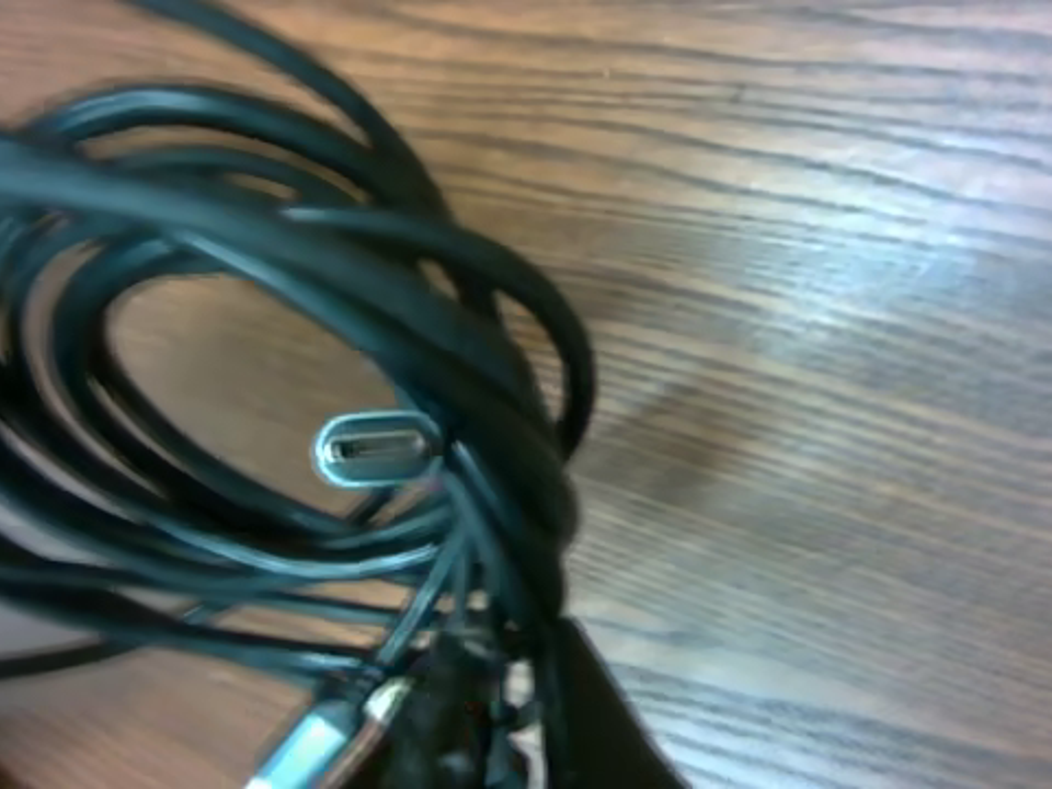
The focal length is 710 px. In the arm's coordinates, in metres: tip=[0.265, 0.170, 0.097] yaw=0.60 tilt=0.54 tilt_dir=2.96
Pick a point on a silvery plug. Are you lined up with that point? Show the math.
Silvery plug: pixel (373, 448)
Spot straight below the gripper: (686, 498)
Offset right in the picture ≈ -0.023 m
Offset up in the picture ≈ 0.027 m
Picture right, in the arm's axes = (cos(yaw), sin(yaw)) = (cos(0.60), sin(0.60)) = (0.825, 0.565)
Picture up, in the arm's axes = (-sin(yaw), cos(yaw)) = (-0.565, 0.825)
Move = offset right * picture right + offset up * picture up = -0.023 * (0.825, 0.565) + 0.027 * (-0.565, 0.825) = (-0.034, 0.009) m
Target = tip + move = (0.265, 0.170) + (-0.034, 0.009) = (0.231, 0.179) m
Distance to move = sqrt((-0.034)^2 + 0.009^2) = 0.035 m
Lined up (within 0.02 m)? 0.035 >= 0.02, so no
